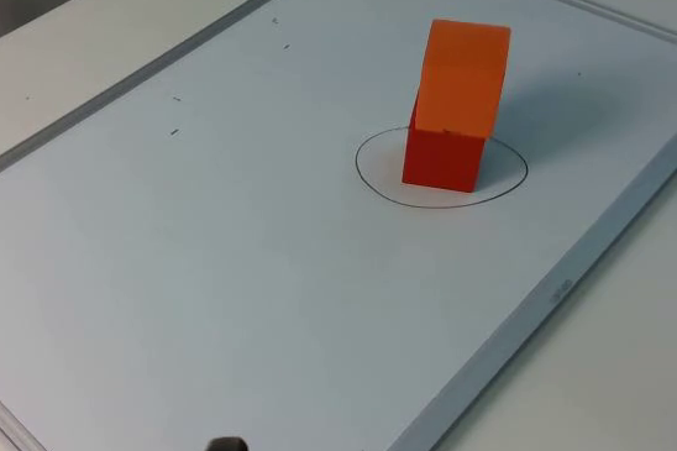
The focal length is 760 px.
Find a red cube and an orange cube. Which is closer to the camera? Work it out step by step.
Red cube: pixel (442, 161), depth ~ 51.4 cm
Orange cube: pixel (466, 71), depth ~ 46.0 cm
Comparison: 46.0 < 51.4
Closer: orange cube
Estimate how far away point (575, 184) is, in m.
0.531
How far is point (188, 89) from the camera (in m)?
0.634
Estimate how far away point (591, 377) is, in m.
0.438
